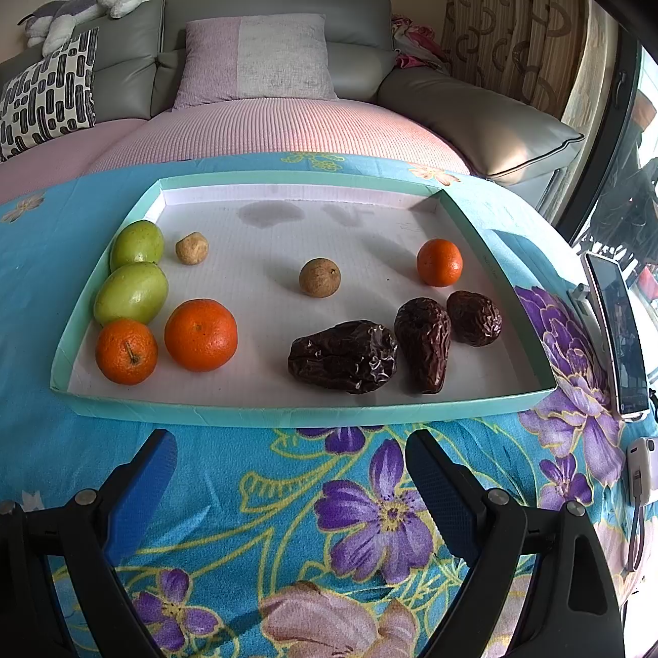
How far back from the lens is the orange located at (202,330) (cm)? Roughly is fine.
Depth: 15 centimeters.
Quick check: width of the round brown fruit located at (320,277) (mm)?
26 millimeters
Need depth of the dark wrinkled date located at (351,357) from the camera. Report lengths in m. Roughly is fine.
0.15 meters from the camera.
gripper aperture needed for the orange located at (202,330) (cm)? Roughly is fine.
Somewhere near 4 centimeters.
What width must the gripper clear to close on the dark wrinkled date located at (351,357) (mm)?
Looks like 34 millimeters.
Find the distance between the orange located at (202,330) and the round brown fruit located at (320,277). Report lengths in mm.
Around 78 millimeters, point to point.
